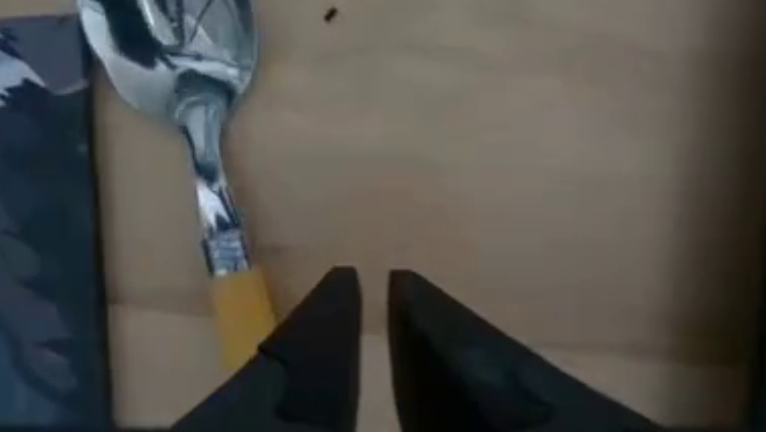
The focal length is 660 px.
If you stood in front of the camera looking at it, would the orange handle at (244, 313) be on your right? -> Yes
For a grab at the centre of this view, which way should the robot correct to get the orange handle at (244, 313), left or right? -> Left
